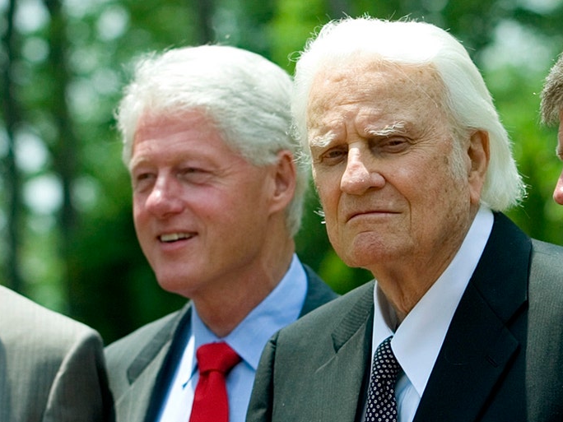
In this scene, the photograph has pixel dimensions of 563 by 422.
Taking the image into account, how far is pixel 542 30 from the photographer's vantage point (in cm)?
4418

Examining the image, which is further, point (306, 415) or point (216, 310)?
point (216, 310)

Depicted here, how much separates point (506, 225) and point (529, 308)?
54 centimetres

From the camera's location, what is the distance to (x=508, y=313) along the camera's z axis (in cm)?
595

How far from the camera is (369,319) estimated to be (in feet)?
22.0

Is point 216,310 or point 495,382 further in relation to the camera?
point 216,310

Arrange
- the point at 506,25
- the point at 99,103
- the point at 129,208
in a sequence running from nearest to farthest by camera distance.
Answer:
the point at 129,208 < the point at 506,25 < the point at 99,103

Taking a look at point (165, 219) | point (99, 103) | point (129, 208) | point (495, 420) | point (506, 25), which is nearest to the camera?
point (495, 420)

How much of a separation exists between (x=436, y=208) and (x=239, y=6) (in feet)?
152

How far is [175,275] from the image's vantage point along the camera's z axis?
821cm

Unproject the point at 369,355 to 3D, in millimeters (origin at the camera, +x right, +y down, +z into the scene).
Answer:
(254, 421, 6515)

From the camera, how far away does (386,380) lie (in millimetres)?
6136

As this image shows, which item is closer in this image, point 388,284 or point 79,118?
point 388,284

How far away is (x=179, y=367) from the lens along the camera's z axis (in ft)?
27.9

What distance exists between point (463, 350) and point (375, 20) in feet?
3.78

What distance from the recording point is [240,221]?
834 cm

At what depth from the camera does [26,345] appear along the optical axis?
8225 mm

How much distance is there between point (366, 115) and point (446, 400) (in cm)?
84

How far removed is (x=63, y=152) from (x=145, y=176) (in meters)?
36.5

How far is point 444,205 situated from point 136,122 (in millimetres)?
2602

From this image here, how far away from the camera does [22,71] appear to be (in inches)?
1869

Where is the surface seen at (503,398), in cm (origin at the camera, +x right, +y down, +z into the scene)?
(56, 48, 570)

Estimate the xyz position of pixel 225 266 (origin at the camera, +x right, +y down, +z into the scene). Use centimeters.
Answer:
(-20, 20, 826)
